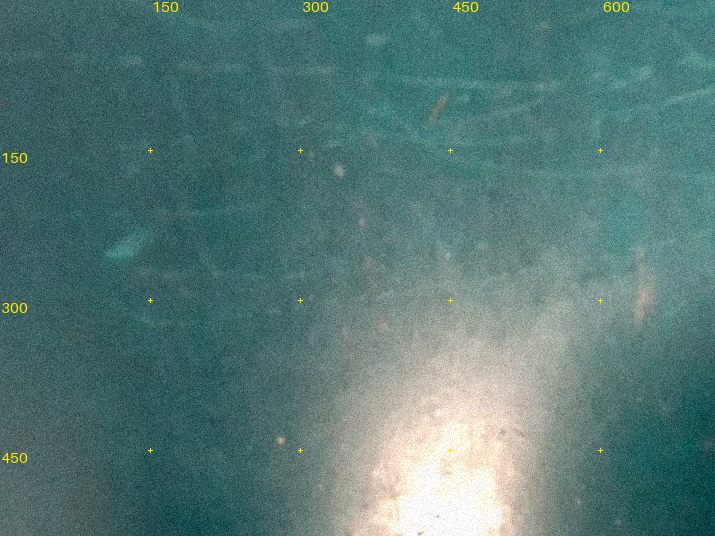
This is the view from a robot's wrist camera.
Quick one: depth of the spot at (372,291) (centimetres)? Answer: 7.9
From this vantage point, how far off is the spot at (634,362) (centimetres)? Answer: 8.9
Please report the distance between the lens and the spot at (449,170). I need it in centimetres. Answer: 7.8
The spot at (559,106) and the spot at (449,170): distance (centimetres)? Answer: 1.5
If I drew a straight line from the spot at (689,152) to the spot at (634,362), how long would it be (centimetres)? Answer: 2.7
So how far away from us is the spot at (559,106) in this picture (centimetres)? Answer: 7.9
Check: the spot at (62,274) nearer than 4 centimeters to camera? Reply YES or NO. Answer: NO.
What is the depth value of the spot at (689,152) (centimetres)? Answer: 8.4
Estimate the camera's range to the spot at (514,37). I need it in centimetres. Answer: 7.7
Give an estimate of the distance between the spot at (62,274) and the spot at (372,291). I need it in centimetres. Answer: 3.9
